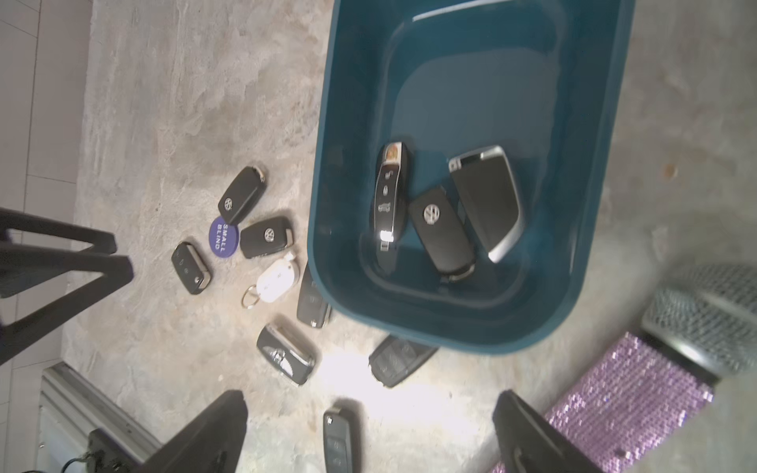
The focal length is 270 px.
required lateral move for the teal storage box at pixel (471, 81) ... right
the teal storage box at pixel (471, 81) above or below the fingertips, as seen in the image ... above
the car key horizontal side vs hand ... right
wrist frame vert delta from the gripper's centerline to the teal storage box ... 10.4 cm up
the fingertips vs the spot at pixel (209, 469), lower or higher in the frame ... higher
